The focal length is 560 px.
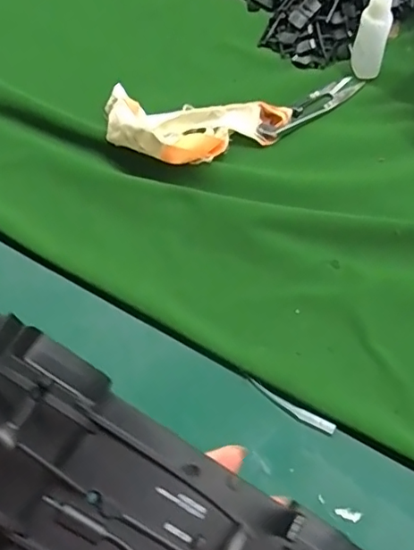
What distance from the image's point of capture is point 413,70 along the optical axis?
469 mm

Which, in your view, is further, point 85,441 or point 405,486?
point 405,486

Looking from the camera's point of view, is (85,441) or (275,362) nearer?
(85,441)

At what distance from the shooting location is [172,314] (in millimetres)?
355

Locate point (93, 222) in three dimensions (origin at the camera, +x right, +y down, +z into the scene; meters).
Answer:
(-0.078, -0.036, 0.388)

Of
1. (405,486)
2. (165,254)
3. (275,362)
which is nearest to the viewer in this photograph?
(405,486)

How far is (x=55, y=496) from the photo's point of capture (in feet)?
0.620

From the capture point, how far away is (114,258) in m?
0.375

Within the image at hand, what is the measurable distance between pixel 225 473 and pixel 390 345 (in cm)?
16.9

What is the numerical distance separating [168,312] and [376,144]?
0.681 ft

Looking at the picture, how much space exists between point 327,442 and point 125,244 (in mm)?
183

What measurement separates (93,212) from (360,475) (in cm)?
24.3

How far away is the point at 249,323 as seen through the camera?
1.146 ft

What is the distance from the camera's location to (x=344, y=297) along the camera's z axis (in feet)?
1.169

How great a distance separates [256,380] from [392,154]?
207mm

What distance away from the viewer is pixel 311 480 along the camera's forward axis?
0.298 meters

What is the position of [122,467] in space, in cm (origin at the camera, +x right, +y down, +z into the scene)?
(-3.1, 7.0, 19.7)

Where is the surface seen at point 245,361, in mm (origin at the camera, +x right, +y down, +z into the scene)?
(24, 53, 338)

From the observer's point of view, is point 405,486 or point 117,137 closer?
point 405,486

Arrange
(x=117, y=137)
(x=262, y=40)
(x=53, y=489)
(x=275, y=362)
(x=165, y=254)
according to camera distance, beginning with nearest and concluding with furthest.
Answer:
(x=53, y=489) → (x=275, y=362) → (x=165, y=254) → (x=117, y=137) → (x=262, y=40)

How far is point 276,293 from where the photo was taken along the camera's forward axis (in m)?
0.359

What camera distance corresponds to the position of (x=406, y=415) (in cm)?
31.5

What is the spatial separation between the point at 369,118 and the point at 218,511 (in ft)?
1.118
